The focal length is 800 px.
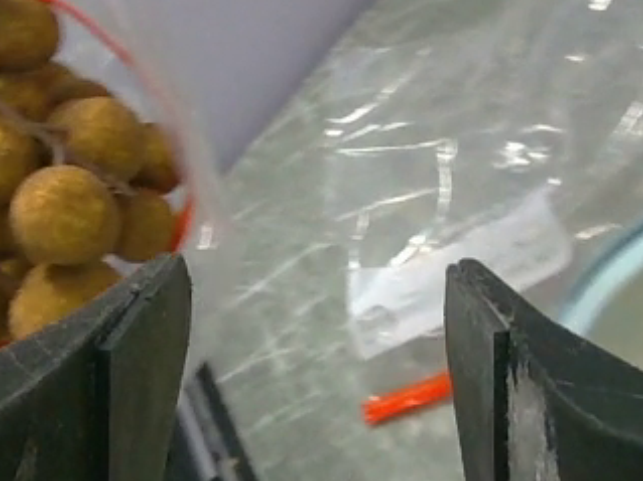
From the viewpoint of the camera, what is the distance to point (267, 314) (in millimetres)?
568

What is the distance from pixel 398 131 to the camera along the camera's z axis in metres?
0.56

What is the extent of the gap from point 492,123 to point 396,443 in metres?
0.21

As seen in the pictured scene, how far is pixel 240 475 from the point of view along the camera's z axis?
1.699 ft

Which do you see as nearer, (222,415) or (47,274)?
(47,274)

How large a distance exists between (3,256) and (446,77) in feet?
1.37

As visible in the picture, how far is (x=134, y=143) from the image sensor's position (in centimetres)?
19.2

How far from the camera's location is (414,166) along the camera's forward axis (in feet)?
1.75

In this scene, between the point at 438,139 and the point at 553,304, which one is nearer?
the point at 553,304

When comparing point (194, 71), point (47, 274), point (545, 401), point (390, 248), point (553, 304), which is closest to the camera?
point (545, 401)

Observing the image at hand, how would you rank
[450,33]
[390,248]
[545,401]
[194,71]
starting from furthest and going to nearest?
[194,71], [450,33], [390,248], [545,401]

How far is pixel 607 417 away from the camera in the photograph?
0.236ft

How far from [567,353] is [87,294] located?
0.11 meters

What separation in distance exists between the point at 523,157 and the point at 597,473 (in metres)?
0.43

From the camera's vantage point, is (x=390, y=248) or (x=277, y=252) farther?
(x=277, y=252)

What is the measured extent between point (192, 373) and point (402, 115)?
0.24m

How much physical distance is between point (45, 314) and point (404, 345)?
32.6 centimetres

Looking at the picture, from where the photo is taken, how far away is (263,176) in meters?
0.65

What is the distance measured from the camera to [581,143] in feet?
1.46

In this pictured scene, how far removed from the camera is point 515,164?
1.551 ft

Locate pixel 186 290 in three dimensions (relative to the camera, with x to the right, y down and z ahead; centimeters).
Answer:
(-2.5, 0.9, 15.3)

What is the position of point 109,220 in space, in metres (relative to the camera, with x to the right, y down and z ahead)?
(-0.047, -0.005, 0.177)

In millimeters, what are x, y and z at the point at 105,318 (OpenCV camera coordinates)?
(-29, 10, 109)
